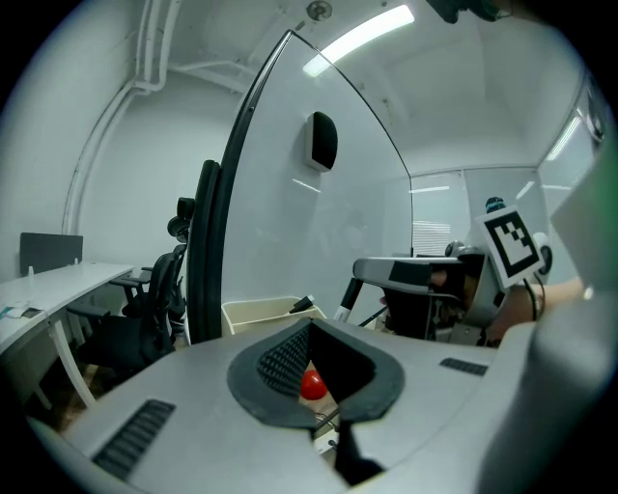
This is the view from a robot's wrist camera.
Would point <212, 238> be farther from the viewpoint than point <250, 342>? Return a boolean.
True

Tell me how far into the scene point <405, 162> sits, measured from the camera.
2035 mm.

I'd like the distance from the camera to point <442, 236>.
1612 mm.

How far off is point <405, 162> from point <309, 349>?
2975 mm.

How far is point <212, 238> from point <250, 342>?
127 mm.

